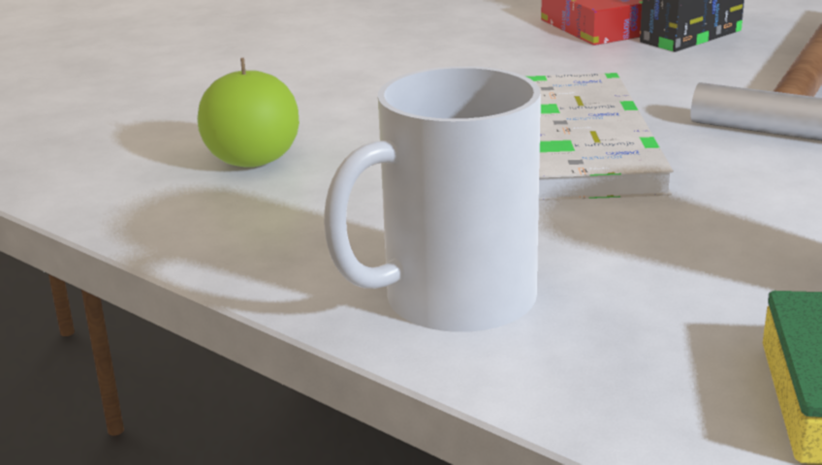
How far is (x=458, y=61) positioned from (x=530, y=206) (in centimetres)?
39.1

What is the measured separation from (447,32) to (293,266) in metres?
0.424

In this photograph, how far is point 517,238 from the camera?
52.4 centimetres

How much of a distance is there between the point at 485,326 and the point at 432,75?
12.4 centimetres

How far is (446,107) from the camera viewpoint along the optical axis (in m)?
0.560

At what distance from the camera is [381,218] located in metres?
0.647

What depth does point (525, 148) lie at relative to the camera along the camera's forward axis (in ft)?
1.667

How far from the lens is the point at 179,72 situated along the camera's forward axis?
89.5 cm

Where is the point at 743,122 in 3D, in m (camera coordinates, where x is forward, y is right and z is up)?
(0.737, 0.215, 0.071)

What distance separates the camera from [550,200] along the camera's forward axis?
66.2 centimetres

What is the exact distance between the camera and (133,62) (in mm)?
922

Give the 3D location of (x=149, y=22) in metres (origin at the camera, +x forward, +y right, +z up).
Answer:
(1.024, -0.235, 0.189)

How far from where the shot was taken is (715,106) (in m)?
0.741

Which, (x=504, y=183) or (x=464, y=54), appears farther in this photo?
(x=464, y=54)

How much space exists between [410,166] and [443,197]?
20 millimetres

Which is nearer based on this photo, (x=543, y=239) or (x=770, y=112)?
(x=543, y=239)

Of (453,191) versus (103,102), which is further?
(103,102)
